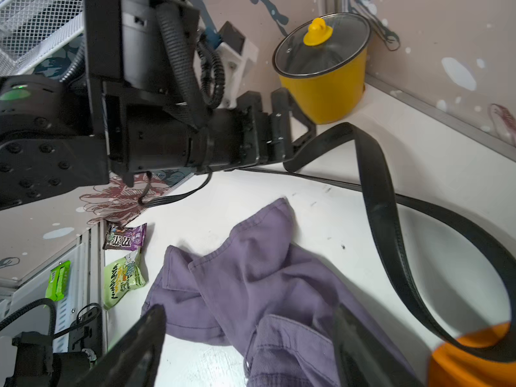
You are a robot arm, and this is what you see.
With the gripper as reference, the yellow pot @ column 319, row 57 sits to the right.
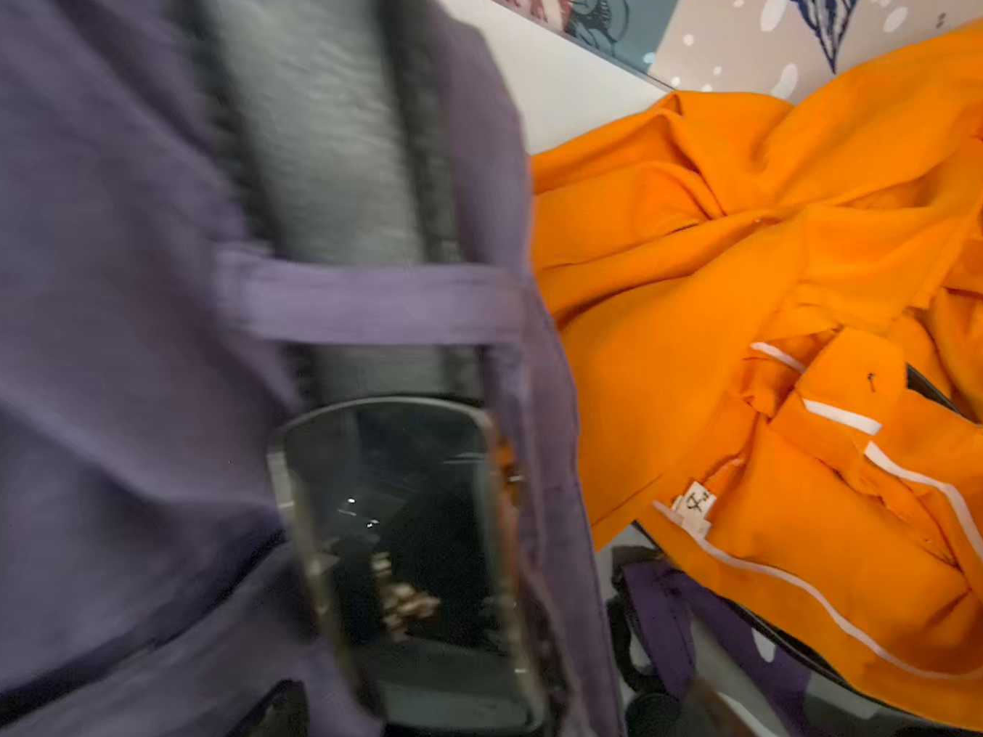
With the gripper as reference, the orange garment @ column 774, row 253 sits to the right.
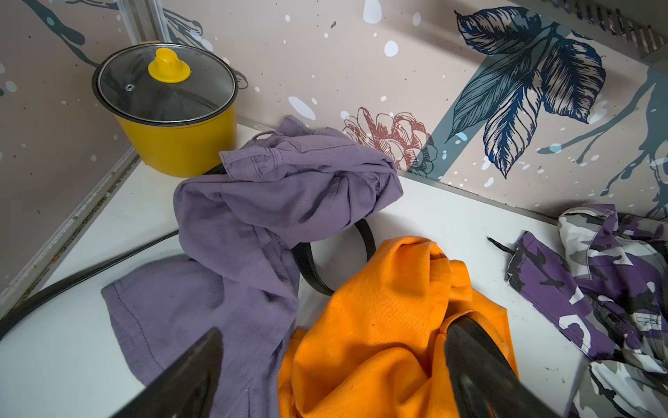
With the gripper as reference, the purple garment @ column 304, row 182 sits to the left.
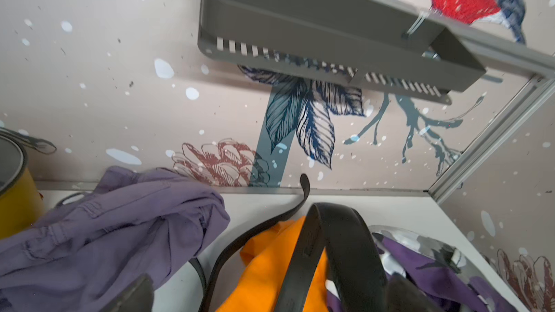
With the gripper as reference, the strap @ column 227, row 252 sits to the left.
